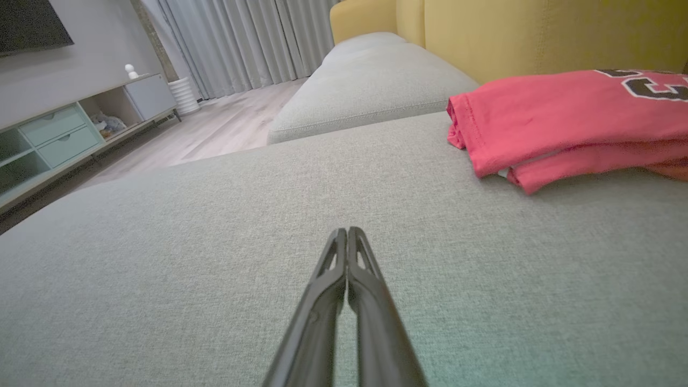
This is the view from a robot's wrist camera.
1. Does the camera see the grey wall seen at 80,59 at a greater distance than pixel 198,374? Answer yes or no.
Yes.
2. Does the camera see pixel 496,19 at a greater distance than pixel 229,303? Answer yes or no.
Yes.
3. Does the camera see pixel 136,252 at a greater distance than pixel 195,123? Answer yes or no.
No.
4. Does the camera see pixel 466,373 at a greater distance than pixel 76,341? Answer yes or no.
No.
